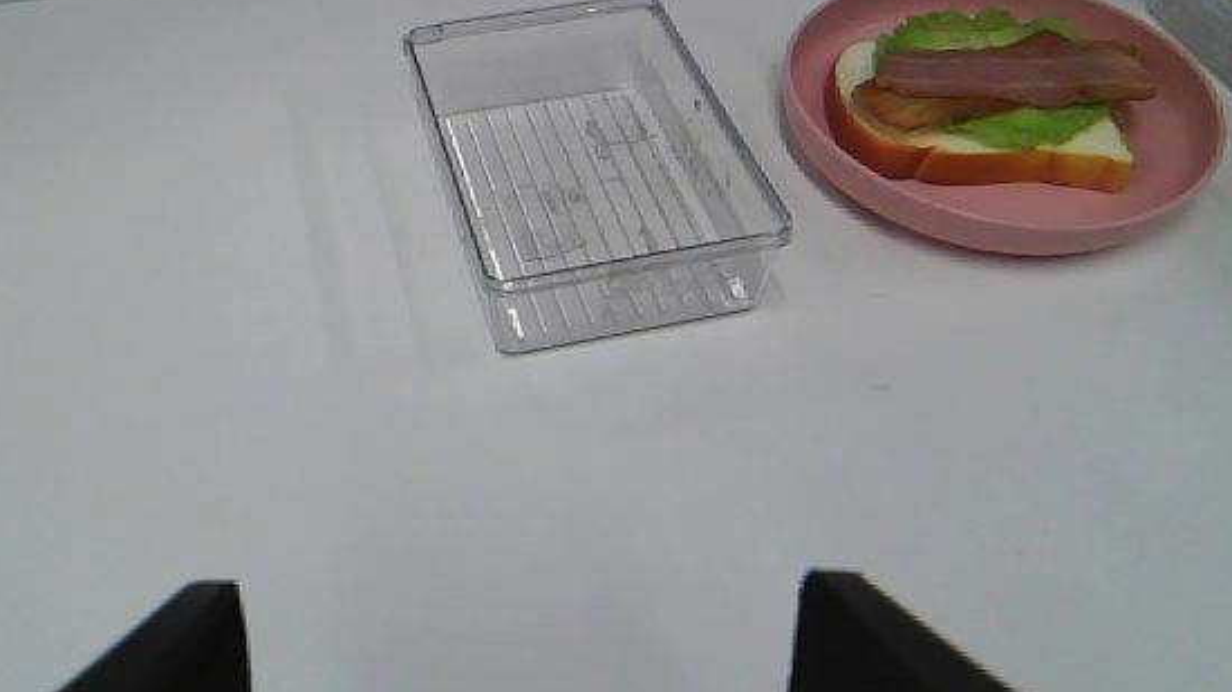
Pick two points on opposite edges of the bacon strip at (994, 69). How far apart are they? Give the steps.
Real size ≈ 13.5 cm
Edge pixels: (876, 69), (1145, 69)
Size in pixels = 1145 − 876 = 269 px
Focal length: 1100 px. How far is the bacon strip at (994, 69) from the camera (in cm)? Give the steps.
Depth = focal length × real size ÷ size in pixels = 1100 × 13.5 ÷ 269 = 55.2 cm
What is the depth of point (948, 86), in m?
0.54
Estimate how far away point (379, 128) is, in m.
0.58
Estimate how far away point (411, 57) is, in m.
0.55
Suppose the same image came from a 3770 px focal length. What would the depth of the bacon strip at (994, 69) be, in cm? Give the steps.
Depth = focal length × real size ÷ size in pixels = 3770 × 13.5 ÷ 269 = 189.2 cm
